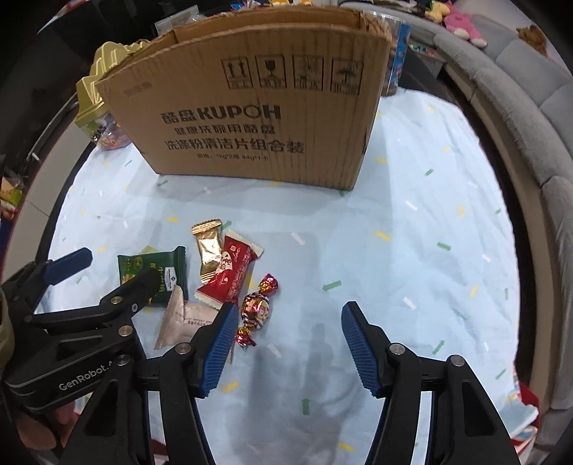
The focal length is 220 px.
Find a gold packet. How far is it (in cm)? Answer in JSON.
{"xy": [207, 231], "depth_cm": 19.3}
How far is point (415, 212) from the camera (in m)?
0.19
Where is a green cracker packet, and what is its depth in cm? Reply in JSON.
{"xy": [170, 264], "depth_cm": 17.1}
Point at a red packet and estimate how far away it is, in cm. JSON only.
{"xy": [224, 288], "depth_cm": 15.5}
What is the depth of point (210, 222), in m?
0.20
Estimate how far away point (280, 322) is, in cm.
16.6
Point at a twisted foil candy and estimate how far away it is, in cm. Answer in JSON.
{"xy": [255, 310], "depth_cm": 15.3}
